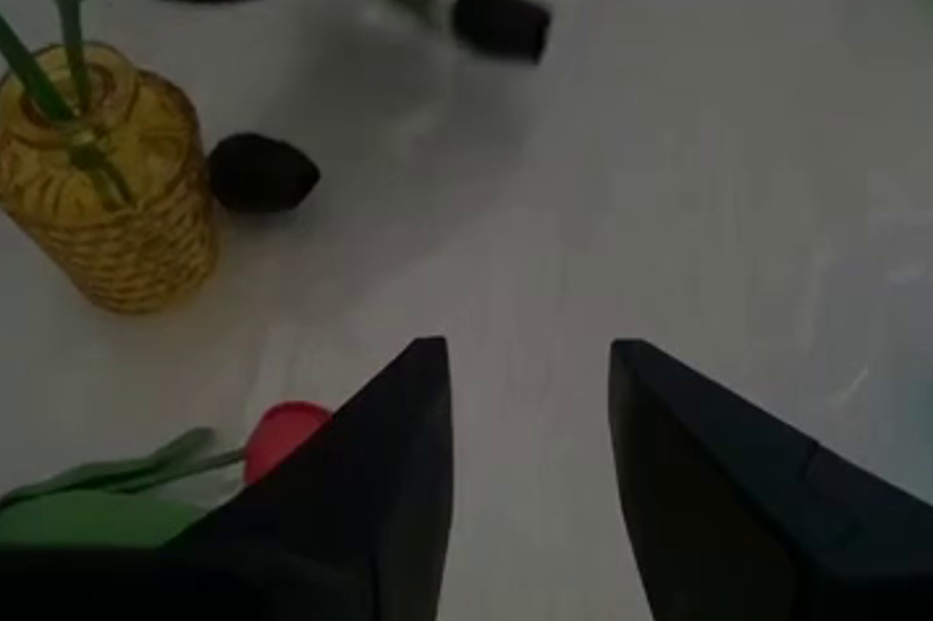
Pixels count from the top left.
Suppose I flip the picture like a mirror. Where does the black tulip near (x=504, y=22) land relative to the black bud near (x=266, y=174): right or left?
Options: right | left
left
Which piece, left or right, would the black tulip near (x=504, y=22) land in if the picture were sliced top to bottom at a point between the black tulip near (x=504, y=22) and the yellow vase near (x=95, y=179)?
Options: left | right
right
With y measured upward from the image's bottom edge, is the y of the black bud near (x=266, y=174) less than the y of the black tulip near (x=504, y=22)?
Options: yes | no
yes
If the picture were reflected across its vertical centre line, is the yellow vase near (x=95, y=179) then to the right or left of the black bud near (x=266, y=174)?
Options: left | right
right
